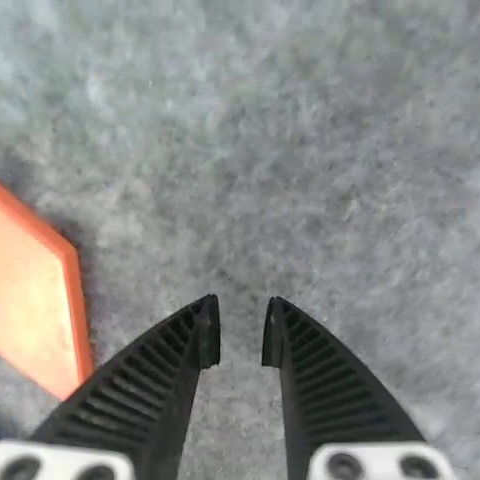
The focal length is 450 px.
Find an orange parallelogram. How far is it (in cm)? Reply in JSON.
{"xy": [21, 275], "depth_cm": 11.4}
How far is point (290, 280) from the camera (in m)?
0.126
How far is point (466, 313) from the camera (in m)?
0.130
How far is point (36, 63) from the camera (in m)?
0.111
